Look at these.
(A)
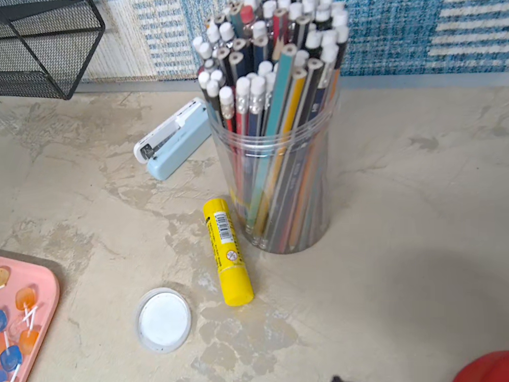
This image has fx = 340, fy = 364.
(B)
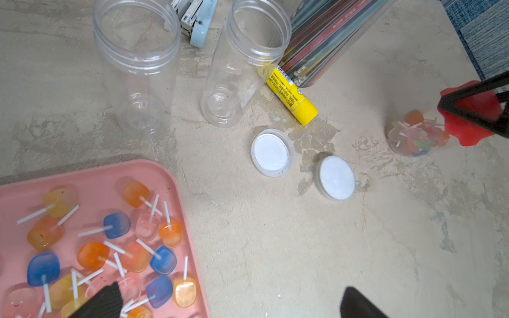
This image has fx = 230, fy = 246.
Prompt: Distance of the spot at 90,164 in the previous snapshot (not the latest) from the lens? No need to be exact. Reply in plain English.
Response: The distance from the camera to the spot at 90,164 in the previous snapshot (not the latest) is 17 inches.

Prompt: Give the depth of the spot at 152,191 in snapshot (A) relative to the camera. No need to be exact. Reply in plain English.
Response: The distance between the camera and the spot at 152,191 in snapshot (A) comes out to 16 inches.

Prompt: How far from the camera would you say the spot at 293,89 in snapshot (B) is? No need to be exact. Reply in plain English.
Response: The estimated depth of the spot at 293,89 in snapshot (B) from the camera is 12 inches.

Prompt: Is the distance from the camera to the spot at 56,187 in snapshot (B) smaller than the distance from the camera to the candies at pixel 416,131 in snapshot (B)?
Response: Yep

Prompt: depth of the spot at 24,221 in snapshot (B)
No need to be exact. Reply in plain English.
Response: The range from the camera to the spot at 24,221 in snapshot (B) is 6 inches.

